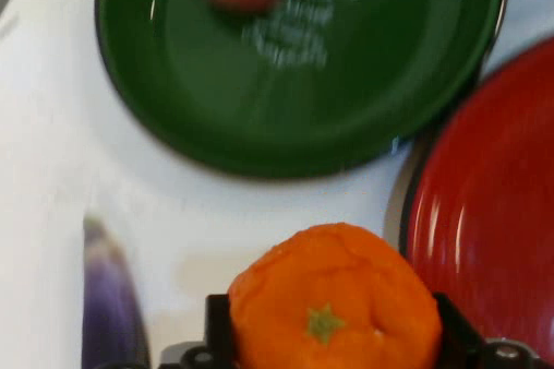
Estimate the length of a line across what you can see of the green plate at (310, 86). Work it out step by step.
True span ≈ 19.8 cm
Edge pixels: (106, 63), (481, 63)
Apparent span = 481 − 106 = 375 px
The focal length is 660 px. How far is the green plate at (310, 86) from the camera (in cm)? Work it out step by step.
Distance = focal length × true span ÷ apparent span = 660 × 19.8 ÷ 375 = 34.8 cm
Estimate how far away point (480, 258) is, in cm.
33.4
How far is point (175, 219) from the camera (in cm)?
38.7
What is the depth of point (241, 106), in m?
0.38
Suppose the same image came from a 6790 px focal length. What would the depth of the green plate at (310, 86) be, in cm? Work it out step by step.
Distance = focal length × true span ÷ apparent span = 6790 × 19.8 ÷ 375 = 358.5 cm
